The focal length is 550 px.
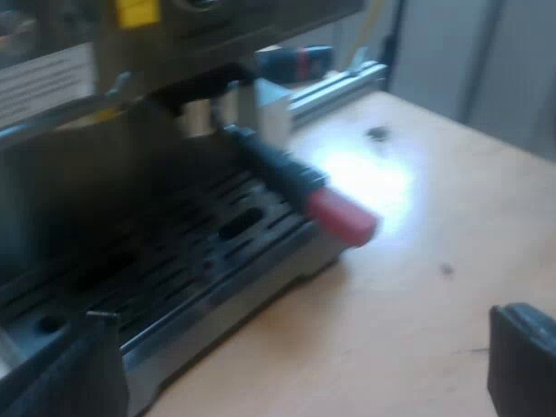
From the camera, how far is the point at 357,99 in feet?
2.642

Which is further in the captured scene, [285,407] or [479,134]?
[479,134]

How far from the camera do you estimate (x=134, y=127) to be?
446 mm

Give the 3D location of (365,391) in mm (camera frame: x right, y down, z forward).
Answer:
(67, 141, 420)

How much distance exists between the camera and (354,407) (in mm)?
409

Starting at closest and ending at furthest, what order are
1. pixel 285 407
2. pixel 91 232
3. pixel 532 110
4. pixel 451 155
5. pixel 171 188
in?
1. pixel 285 407
2. pixel 91 232
3. pixel 171 188
4. pixel 451 155
5. pixel 532 110

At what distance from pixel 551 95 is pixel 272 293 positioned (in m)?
1.089

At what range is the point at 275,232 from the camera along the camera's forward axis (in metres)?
0.475

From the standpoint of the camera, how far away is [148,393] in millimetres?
386

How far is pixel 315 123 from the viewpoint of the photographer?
2.453 feet

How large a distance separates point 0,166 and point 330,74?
22.02 inches

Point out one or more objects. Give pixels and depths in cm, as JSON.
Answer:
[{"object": "espresso machine", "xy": [73, 93], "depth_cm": 27.7}, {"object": "metal rail", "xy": [333, 88], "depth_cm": 76.5}]

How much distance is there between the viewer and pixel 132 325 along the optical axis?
39.2 cm

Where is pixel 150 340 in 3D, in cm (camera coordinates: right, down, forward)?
(-8.8, 9.2, 38.5)

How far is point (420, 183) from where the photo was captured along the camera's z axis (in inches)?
25.28

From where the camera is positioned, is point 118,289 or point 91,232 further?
point 91,232

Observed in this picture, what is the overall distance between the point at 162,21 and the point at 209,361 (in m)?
0.260

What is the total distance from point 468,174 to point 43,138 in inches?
18.66
